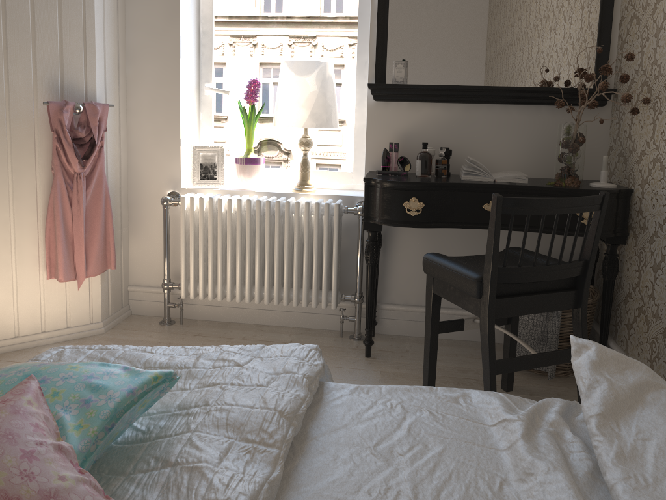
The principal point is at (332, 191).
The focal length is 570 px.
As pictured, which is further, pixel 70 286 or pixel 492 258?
pixel 70 286

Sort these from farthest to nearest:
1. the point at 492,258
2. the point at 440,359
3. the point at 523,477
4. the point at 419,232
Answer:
the point at 419,232 > the point at 440,359 > the point at 492,258 > the point at 523,477

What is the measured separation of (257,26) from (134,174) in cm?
102

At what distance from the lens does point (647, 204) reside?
2196 mm

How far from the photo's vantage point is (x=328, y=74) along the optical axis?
281cm

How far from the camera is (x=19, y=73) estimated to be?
8.10ft

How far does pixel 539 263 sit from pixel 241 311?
1571 mm

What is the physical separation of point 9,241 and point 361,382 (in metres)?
1.65

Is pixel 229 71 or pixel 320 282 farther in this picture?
pixel 229 71

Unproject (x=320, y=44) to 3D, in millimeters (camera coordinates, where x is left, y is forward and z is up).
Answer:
(64, 3034, 779)

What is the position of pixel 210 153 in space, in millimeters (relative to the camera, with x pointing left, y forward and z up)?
(642, 3006, 200)

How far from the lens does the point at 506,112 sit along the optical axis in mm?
2704

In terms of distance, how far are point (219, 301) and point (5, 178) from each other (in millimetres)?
1102

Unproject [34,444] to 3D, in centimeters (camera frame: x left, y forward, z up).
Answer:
(37, 71, -31)

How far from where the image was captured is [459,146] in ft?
9.03

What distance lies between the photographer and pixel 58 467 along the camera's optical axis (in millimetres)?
700

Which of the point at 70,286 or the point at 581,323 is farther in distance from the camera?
the point at 70,286

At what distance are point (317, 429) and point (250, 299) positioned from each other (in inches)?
70.0

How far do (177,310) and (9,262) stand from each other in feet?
2.79

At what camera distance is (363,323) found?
2.91 meters

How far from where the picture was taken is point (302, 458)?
1001mm

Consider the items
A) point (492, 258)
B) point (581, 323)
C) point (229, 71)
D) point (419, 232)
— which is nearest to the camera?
point (492, 258)

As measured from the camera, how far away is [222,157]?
3011mm
